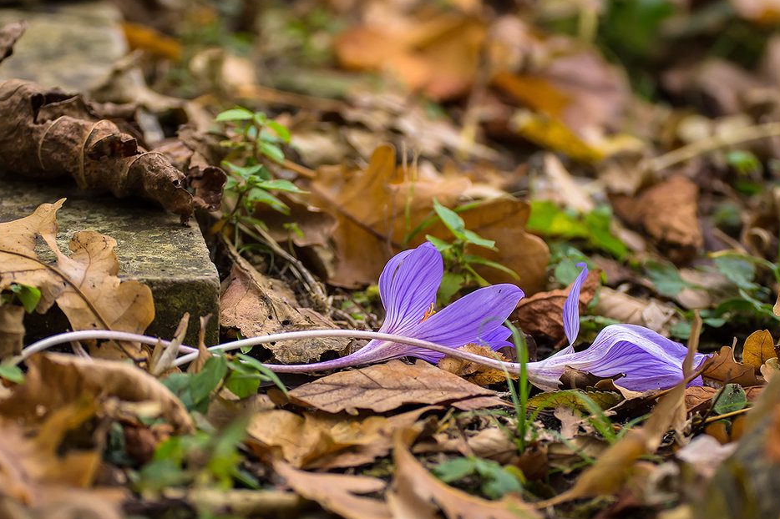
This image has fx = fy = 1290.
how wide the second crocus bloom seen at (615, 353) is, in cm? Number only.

3.6

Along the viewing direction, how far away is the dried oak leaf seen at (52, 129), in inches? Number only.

16.7

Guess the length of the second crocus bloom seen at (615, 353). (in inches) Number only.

2.0

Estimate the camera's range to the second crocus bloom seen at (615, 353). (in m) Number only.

0.390

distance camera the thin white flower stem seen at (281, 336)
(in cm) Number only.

37.5

